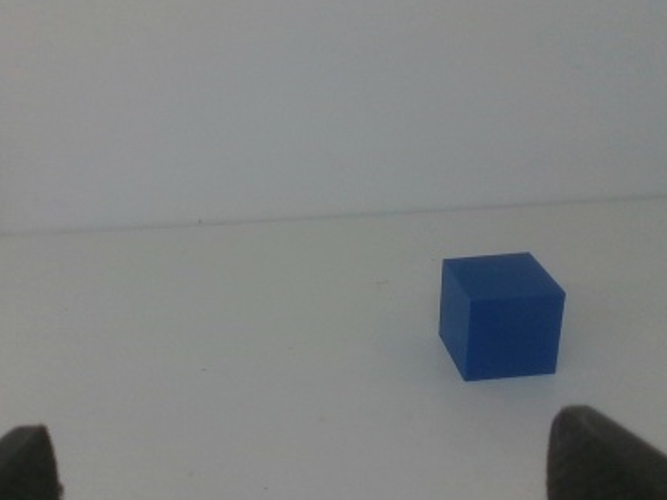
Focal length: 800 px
the surface at (105, 107) distance from viewpoint	582 mm
depth to the surface at (336, 156)	619 mm
sensor-to-surface at (369, 222) distance	639 mm
